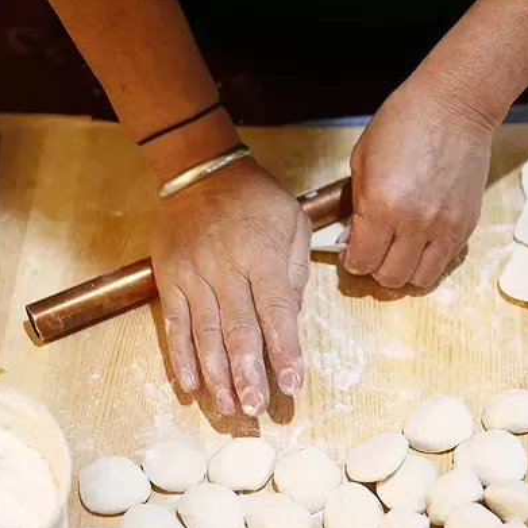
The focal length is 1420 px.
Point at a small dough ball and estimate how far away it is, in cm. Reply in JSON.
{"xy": [112, 485], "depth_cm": 94.4}
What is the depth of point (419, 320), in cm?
104.3
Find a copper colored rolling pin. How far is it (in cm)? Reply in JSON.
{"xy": [141, 276], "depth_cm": 102.7}
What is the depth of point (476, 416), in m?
0.995
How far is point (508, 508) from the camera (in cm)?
93.4
